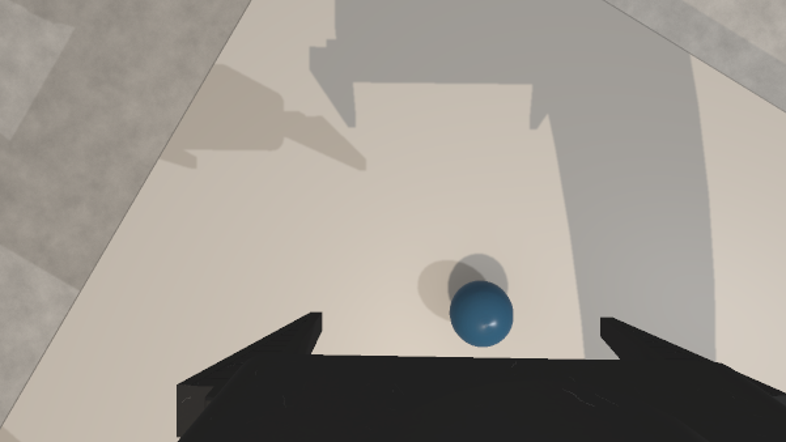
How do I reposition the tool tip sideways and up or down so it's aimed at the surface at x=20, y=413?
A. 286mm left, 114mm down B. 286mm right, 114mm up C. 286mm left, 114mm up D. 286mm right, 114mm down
A.
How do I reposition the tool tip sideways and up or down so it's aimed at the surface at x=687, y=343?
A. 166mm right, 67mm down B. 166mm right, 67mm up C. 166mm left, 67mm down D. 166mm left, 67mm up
A.
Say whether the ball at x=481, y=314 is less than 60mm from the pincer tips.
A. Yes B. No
B.
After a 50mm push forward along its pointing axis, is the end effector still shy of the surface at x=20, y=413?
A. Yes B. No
A.
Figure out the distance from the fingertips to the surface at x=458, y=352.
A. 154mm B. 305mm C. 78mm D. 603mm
A.
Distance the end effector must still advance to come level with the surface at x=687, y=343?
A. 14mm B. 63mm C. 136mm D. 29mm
C.
